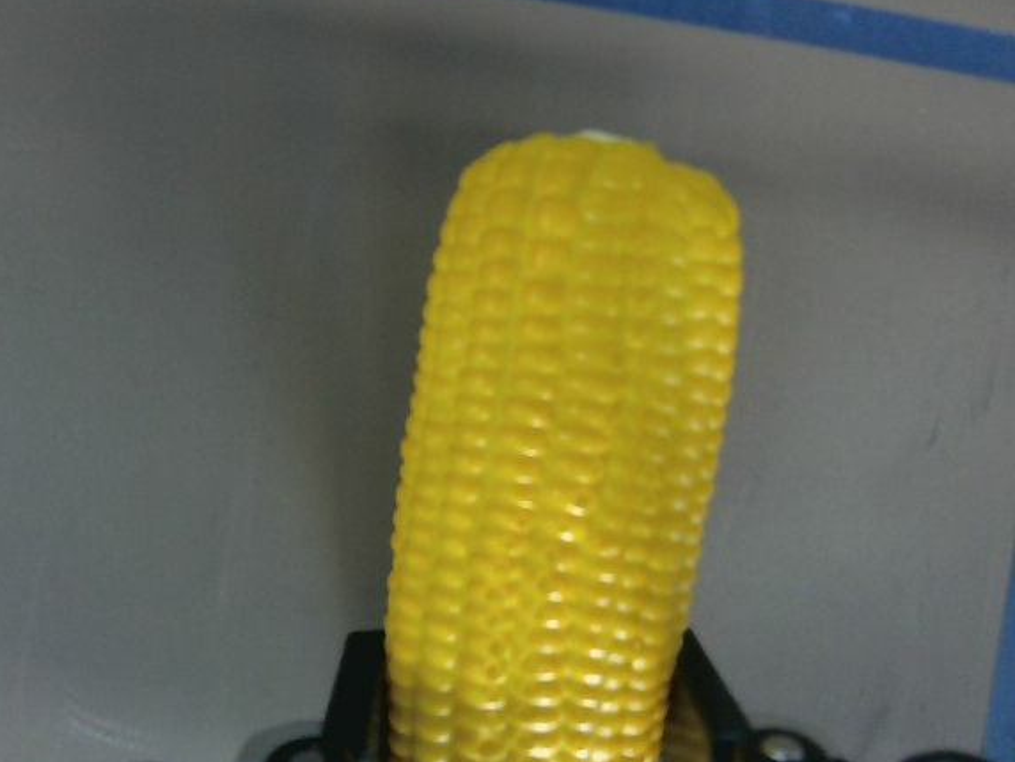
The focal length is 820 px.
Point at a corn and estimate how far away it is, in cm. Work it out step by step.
Position in the image: (572, 395)
Endpoints: (403, 455), (706, 503)
Size in pixels = sqrt((706 - 403)^2 + (503 - 455)^2) = 307 px
Physical size: about 4.7 cm
Distance = focal length * physical size / size in pixels = 820 * 4.7 / 307 = 12.6 cm
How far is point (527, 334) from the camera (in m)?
0.119
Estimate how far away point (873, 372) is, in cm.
16.7
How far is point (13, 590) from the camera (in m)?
0.159
